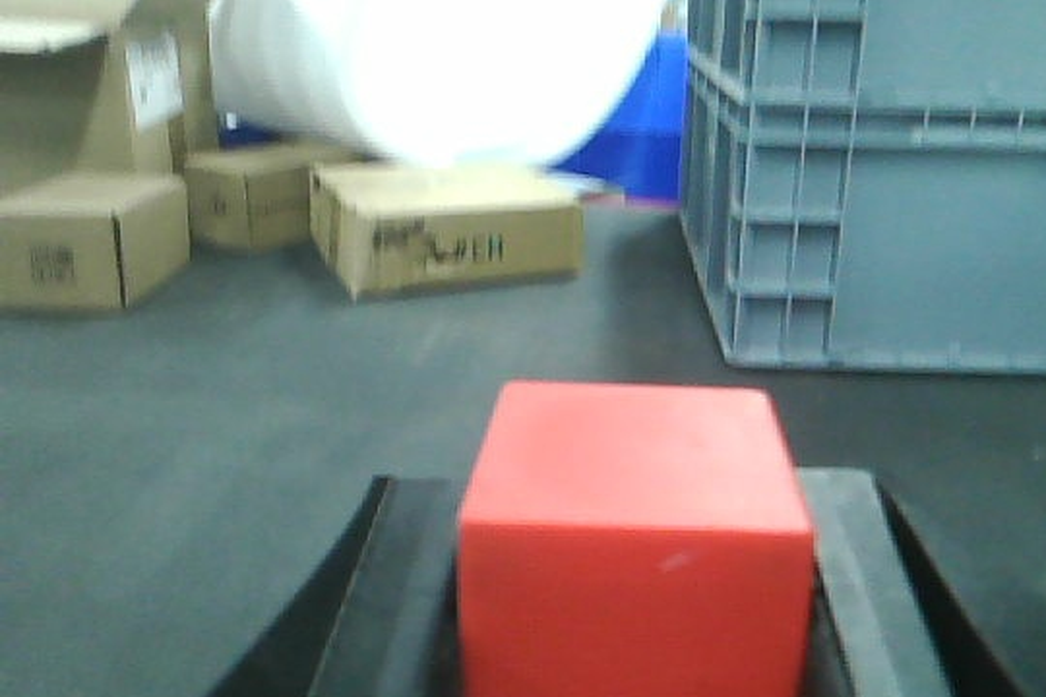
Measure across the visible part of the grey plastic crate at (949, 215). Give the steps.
Actual span ≈ 21.6 cm
Edge pixels: (936, 369), (959, 112)
Apparent span = √((959 − 936)² + (369 − 112)²) = 258 px
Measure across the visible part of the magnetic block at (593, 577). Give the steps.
Actual span ≈ 3.3 cm
Edge pixels: (460, 577), (812, 577)
Apparent span = 812 − 460 = 352 px
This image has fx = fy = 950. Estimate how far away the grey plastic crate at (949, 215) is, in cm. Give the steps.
Depth = focal length × actual span ÷ apparent span = 950 × 21.6 ÷ 258 = 79.5 cm
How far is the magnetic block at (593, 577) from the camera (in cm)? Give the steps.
Depth = focal length × actual span ÷ apparent span = 950 × 3.3 ÷ 352 = 8.9 cm
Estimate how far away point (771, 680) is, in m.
0.093
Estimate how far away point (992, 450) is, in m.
0.699
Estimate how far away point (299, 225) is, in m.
1.137
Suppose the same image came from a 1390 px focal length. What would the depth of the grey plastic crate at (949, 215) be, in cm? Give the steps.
Depth = focal length × actual span ÷ apparent span = 1390 × 21.6 ÷ 258 = 116.4 cm
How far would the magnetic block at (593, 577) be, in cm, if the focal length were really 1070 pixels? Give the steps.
Depth = focal length × actual span ÷ apparent span = 1070 × 3.3 ÷ 352 = 10.0 cm
